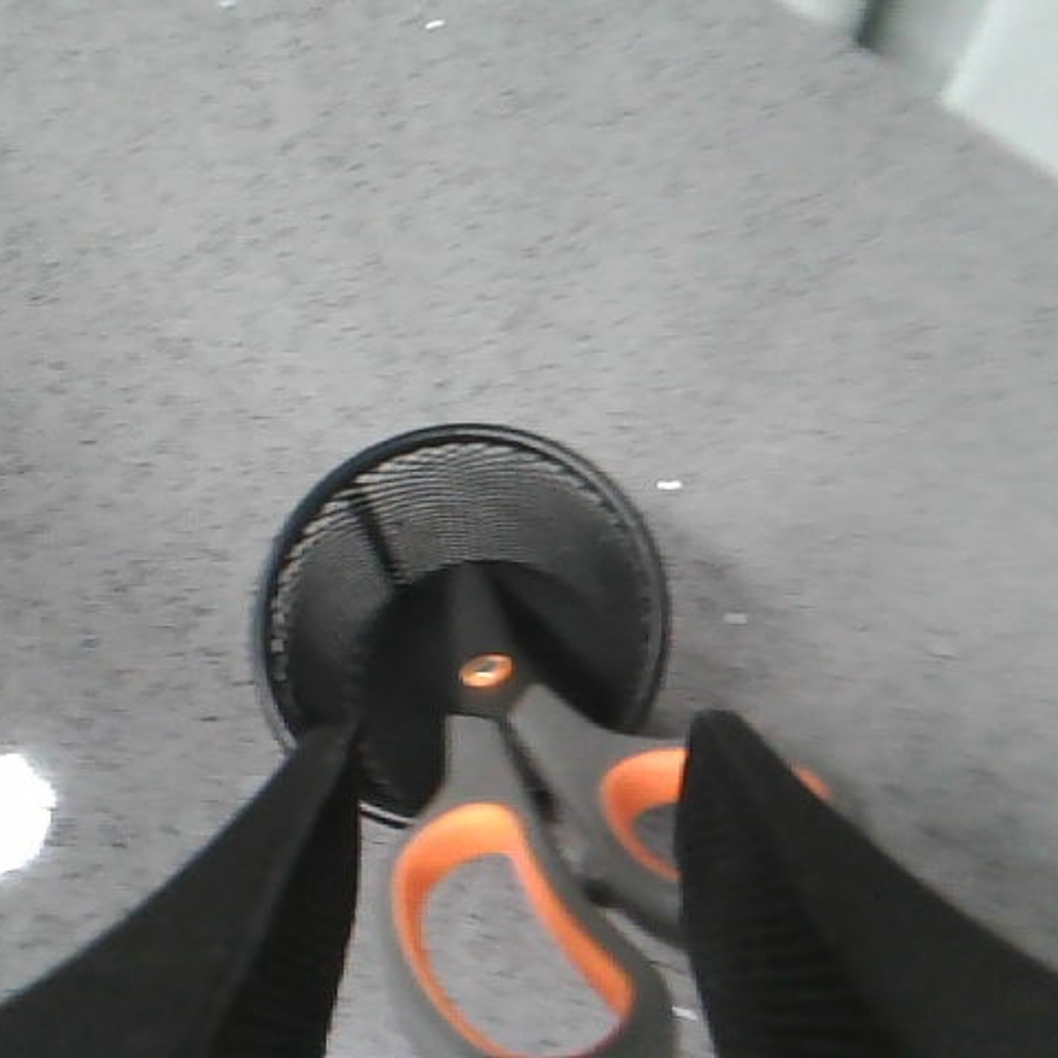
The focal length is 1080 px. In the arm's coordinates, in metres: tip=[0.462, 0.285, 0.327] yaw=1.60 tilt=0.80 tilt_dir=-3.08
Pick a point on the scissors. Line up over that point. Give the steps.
Scissors: pixel (602, 776)
Where the gripper would land: (544, 868)
Error right in the image ≈ 0.010 m
Error up in the image ≈ 0.016 m
Image right, in the arm's axes = (cos(yaw), sin(yaw)) = (cos(1.60), sin(1.60)) = (-0.029, 1.000)
Image up, in the arm's axes = (-sin(yaw), cos(yaw)) = (-1.000, -0.029)
Move = error right × image right + error up × image up = 0.010 × (-0.029, 1.000) + 0.016 × (-1.000, -0.029) = (-0.016, 0.010) m
Goal = tip + move = (0.462, 0.285) + (-0.016, 0.010) = (0.446, 0.295) m
Length of the move = √((-0.016)² + 0.010²) = 0.019 m
Lined up before moving (within 0.02 m)? 0.019 < 0.02, so yes
